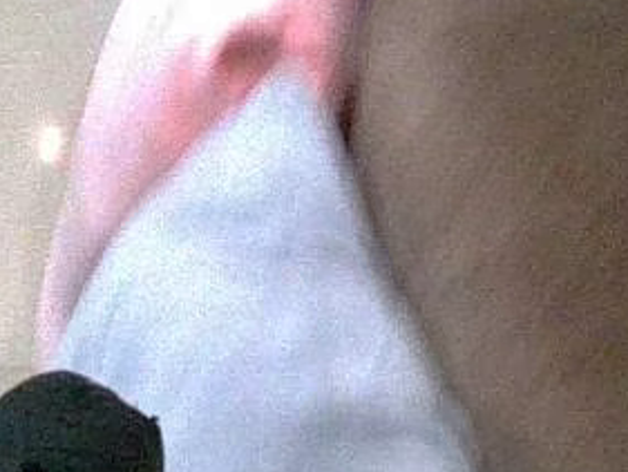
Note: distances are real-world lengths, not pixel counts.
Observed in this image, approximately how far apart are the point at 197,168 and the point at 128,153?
5.6 centimetres

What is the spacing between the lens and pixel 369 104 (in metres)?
0.310

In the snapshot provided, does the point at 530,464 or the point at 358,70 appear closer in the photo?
the point at 530,464

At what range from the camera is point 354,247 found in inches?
10.72

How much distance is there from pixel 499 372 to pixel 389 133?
96 millimetres

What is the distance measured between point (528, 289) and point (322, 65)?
16.3cm

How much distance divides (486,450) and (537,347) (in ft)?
0.097

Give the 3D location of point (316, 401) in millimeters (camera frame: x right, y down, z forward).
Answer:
(1, 43, 232)

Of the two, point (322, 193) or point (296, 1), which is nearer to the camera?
point (322, 193)

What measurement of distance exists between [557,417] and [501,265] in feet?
0.150

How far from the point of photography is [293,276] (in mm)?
268

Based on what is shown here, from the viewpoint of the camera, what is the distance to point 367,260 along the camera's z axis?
0.875 ft

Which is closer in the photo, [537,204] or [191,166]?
[537,204]

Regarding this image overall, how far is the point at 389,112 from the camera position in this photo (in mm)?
298

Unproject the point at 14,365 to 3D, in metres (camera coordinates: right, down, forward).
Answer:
(-0.224, 0.098, 0.695)

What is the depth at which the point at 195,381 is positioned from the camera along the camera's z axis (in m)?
0.255

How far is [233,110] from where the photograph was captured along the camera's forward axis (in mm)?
340

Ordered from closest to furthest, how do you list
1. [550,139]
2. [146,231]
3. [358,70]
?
[550,139]
[146,231]
[358,70]

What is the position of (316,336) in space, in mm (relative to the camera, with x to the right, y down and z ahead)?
(1, 28, 247)

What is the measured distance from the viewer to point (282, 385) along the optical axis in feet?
0.784

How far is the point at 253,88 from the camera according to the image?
0.346m

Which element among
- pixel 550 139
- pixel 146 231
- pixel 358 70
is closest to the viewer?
pixel 550 139

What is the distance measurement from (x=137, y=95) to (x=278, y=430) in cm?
17.7
